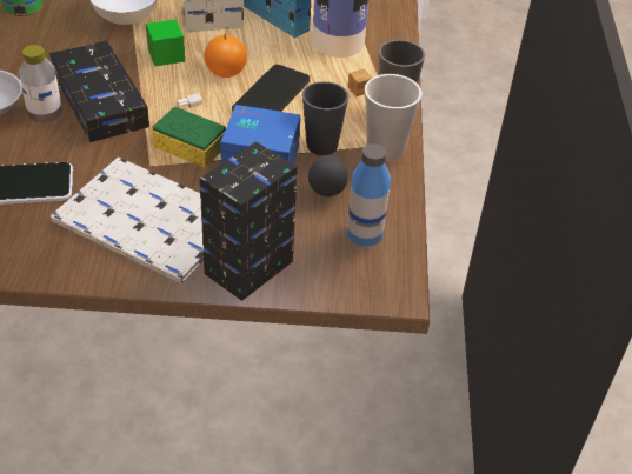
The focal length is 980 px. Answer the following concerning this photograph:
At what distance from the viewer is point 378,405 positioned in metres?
2.261

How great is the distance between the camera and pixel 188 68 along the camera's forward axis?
1.586 m

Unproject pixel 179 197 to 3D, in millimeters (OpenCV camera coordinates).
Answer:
(-188, -55, 1357)

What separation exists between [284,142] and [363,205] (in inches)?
6.72

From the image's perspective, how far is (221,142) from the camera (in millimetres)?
1366

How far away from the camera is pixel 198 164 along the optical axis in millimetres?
1415

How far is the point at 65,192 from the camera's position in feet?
4.448

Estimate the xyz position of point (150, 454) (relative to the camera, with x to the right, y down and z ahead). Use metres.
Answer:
(-0.364, 0.477, 2.137)

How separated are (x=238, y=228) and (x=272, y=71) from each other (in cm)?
49.6

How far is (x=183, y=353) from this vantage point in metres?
2.342

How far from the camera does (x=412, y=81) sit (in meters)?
1.409

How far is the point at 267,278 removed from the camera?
1.261 metres

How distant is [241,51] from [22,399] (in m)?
1.098

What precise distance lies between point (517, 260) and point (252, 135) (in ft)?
2.284

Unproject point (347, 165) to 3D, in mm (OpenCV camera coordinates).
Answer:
(46, -105, 1438)

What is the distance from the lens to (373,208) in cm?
127.2
